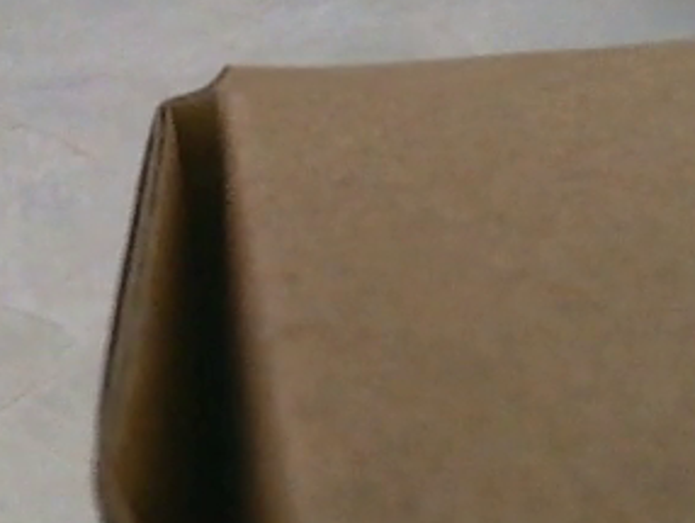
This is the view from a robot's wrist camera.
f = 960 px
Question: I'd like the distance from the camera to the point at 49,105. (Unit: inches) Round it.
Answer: 12 in or so.

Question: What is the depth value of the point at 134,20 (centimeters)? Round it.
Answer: Around 30 cm.

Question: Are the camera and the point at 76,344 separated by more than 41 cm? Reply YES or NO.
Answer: NO.

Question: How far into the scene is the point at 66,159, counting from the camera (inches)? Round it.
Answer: Estimated at 11 in.

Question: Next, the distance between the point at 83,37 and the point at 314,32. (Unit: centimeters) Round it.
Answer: About 8 cm.

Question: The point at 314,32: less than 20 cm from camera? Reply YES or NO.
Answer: NO.

